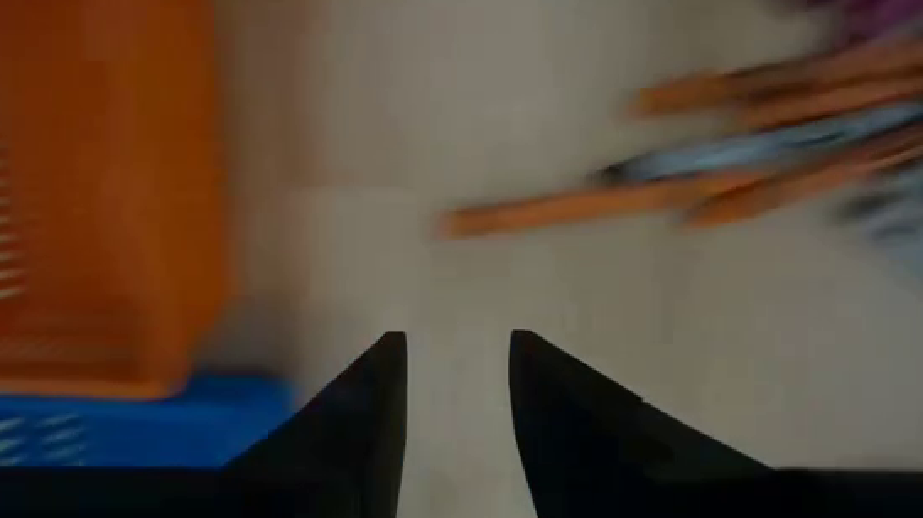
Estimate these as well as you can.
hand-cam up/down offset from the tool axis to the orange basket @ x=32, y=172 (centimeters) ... up: 1.4
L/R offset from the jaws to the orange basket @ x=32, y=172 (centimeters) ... left: 15.3
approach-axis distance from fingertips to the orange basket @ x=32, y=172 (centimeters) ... 11.0
